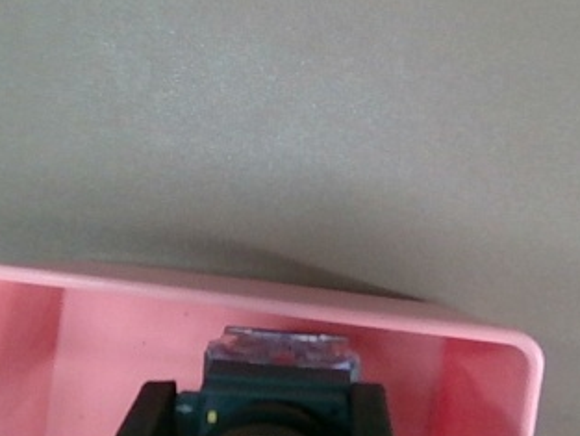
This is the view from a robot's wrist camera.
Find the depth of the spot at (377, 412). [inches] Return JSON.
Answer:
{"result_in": 5.7}
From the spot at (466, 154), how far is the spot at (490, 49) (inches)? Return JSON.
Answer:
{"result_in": 1.4}
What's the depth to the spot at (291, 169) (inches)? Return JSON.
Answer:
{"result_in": 9.4}
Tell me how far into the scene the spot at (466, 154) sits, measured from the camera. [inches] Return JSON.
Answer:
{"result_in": 9.3}
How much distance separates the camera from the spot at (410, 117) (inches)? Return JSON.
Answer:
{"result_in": 9.3}
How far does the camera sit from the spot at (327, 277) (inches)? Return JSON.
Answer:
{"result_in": 9.5}
